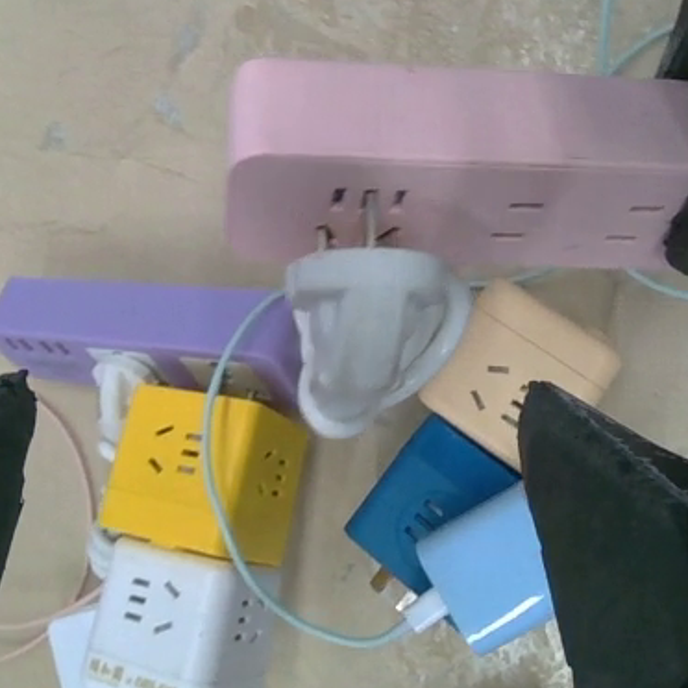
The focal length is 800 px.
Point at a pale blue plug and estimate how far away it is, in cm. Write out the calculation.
Location: (478, 555)
Edge pixels: (464, 514), (528, 629)
Span in pixels = sqrt((528 - 464)**2 + (629 - 514)**2) = 132 px
True span ~ 4.1 cm
Distance from the camera = focal length * true span / span in pixels = 800 * 4.1 / 132 = 24.8 cm
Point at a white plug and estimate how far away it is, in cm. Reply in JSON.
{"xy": [178, 640], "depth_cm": 29.2}
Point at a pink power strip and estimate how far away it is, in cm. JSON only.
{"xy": [533, 169], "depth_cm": 15.9}
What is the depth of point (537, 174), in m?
0.160
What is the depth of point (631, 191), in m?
0.168
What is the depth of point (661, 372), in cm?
33.0
